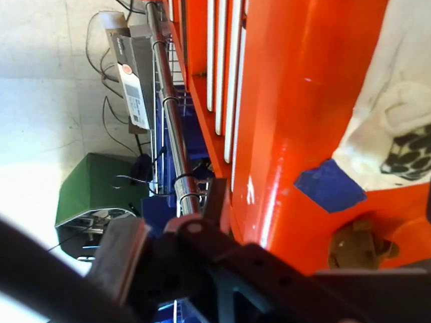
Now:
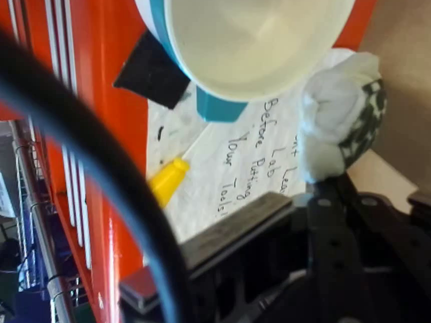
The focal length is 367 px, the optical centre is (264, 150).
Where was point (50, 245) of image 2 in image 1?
[181, 144]
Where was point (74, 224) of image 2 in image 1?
[212, 108]
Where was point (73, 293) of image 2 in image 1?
[202, 198]
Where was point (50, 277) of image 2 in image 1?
[178, 176]
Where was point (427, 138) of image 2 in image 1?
out of view
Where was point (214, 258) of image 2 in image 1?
on the gripper
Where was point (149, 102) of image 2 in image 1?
out of view
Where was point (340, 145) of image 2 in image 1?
moved
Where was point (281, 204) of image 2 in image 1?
on the gripper
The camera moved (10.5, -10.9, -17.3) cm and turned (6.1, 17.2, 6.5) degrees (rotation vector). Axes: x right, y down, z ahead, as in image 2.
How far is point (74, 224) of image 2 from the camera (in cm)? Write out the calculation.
Same point in image 1: (212, 108)
Lens distortion: small
Without the rotation = (212, 108) rotated by (-6.1, -17.2, -6.5) degrees = (89, 159)
Disparity in y = 159 - 224 = -65 px
Pixels from centre = 159 - 150 = 9 px
Depth = (focal length × move down - pixels from centre × move ahead) / disparity = (367 × (-10.9) - 9 × (-17.3)) / (-65) = (-4000.3 - (-155.7)) / (-65) = -3844.6 / (-65) = 59.1 cm
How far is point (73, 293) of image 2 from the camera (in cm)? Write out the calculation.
Same point in image 1: (202, 198)
Lens distortion: small
Without the rotation = (202, 198) rotated by (-6.1, -17.2, -6.5) degrees = (85, 260)
Disparity in y = 260 - 293 = -33 px
Pixels from centre = 260 - 150 = 110 px
Depth = (focal length × move down - pixels from centre × move ahead) / disparity = (367 × (-10.9) - 110 × (-17.3)) / (-33) = (-4000.3 - (-1903)) / (-33) = -2097.3 / (-33) = 63.6 cm
